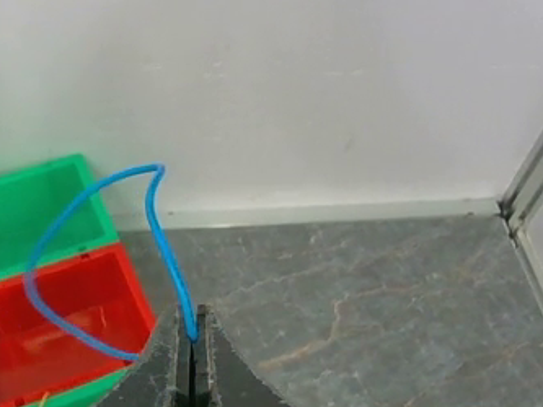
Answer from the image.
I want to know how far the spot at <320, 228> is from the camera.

70.3 cm

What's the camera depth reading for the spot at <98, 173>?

65.3 cm

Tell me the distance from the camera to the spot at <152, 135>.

62.6 cm

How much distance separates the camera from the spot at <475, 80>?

63.4 cm

